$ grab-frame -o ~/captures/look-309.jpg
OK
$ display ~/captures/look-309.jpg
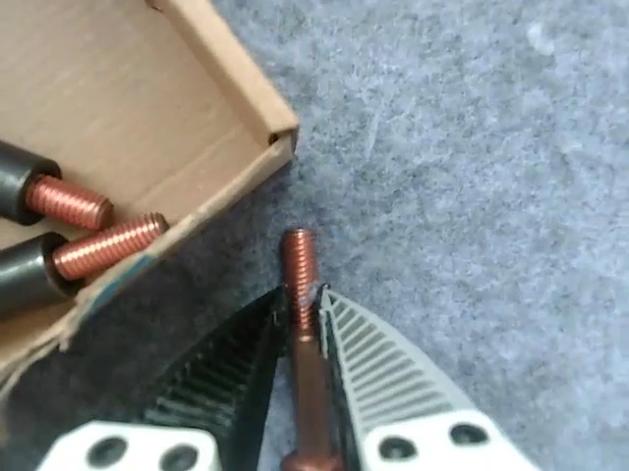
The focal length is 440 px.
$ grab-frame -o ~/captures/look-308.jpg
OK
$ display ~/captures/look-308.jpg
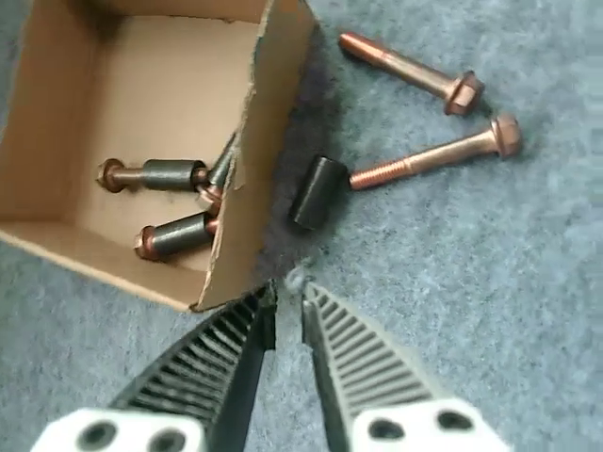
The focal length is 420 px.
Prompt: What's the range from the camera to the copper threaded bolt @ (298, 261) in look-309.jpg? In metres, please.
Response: 0.120 metres.

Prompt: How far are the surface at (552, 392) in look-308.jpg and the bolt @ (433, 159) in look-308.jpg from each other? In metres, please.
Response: 0.108 metres.

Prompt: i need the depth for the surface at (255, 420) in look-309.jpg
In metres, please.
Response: 0.098 metres.

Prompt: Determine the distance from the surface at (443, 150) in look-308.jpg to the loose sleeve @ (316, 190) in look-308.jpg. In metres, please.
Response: 0.060 metres.

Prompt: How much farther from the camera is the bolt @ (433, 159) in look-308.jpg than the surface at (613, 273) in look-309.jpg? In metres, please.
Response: 0.059 metres.

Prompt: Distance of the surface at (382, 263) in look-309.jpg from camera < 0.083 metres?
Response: No.

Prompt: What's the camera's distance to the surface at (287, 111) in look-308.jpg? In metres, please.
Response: 0.219 metres.

